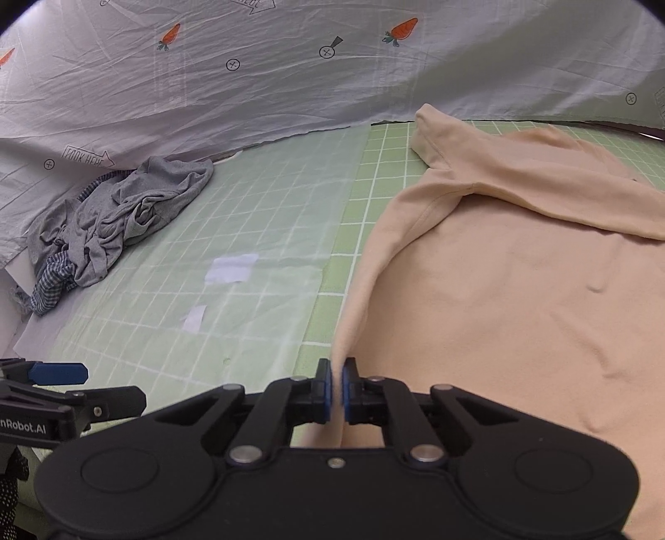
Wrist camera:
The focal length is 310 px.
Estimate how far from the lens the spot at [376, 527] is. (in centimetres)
4
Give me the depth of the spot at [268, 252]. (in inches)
12
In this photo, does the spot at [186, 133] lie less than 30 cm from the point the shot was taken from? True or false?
false
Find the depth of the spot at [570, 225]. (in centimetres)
23
